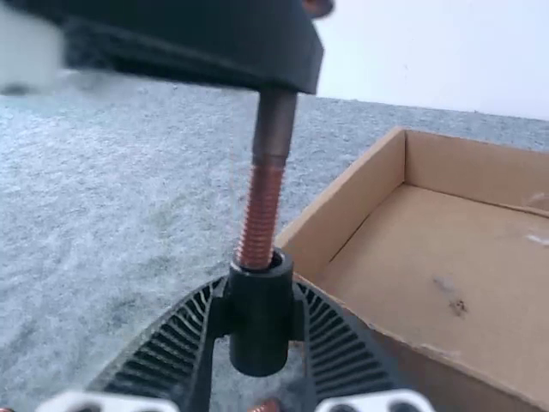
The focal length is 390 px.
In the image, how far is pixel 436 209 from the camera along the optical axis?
23.7cm

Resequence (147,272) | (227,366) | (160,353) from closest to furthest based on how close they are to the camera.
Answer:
1. (160,353)
2. (227,366)
3. (147,272)

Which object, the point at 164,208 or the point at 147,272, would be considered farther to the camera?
the point at 164,208

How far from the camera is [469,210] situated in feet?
0.769

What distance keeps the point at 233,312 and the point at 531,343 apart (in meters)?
0.126

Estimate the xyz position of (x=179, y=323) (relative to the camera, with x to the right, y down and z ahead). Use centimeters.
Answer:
(-2.6, 2.9, 9.7)

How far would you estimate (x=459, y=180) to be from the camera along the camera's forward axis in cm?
24.1

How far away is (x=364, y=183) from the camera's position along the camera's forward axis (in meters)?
0.217

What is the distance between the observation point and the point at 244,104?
17.94 inches

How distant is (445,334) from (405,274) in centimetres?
3.7

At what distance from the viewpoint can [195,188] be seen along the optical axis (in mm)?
290

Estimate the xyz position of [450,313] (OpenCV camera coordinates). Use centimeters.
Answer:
(7.4, 4.7, 17.2)

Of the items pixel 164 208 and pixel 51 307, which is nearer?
pixel 51 307

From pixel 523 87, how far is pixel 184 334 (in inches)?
14.89

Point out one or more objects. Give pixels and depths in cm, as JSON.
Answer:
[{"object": "black sleeve", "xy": [260, 326], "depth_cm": 10.7}]

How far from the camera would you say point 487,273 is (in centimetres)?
19.1

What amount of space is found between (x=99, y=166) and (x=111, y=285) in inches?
6.46

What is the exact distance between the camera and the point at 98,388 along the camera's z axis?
0.245 feet
